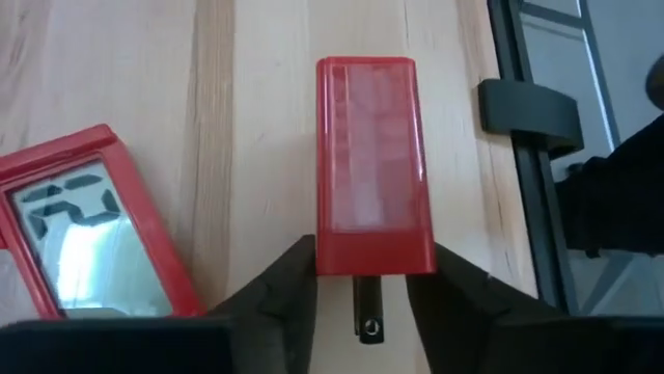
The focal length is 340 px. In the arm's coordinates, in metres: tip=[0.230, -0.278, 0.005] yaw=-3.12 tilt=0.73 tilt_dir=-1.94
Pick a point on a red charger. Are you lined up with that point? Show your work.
Red charger: at (370, 165)
Where the gripper would land if it went straight down: (365, 249)
Offset right in the image ≈ -0.013 m
Offset up in the image ≈ 0.015 m
Image right, in the arm's axes = (cos(yaw), sin(yaw)) = (cos(-3.12), sin(-3.12)) = (-1.000, -0.022)
Image up, in the arm's axes = (-sin(yaw), cos(yaw)) = (0.022, -1.000)
Move = offset right × image right + offset up × image up = -0.013 × (-1.000, -0.022) + 0.015 × (0.022, -1.000) = (0.013, -0.015) m
Target = tip + move = (0.230, -0.278) + (0.013, -0.015) = (0.243, -0.293) m
Distance to move = √(0.013² + (-0.015)²) = 0.01985 m
Lined up (within 0.02 m)? 0.01985 < 0.02, so yes
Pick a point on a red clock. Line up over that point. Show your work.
Red clock: at (89, 229)
Where the gripper would land if it went straight down: (365, 249)
Offset right in the image ≈ -0.079 m
Offset up in the image ≈ 0.003 m
Image right, in the arm's axes = (cos(yaw), sin(yaw)) = (cos(-3.12), sin(-3.12)) = (-1.000, -0.022)
Image up, in the arm's axes = (-sin(yaw), cos(yaw)) = (0.022, -1.000)
Move = offset right × image right + offset up × image up = -0.079 × (-1.000, -0.022) + 0.003 × (0.022, -1.000) = (0.079, -0.001) m
Target = tip + move = (0.230, -0.278) + (0.079, -0.001) = (0.309, -0.279) m
Distance to move = √(0.079² + (-0.001)²) = 0.079 m
Already lined up (within 0.02 m)? 0.079 ≥ 0.02, so no
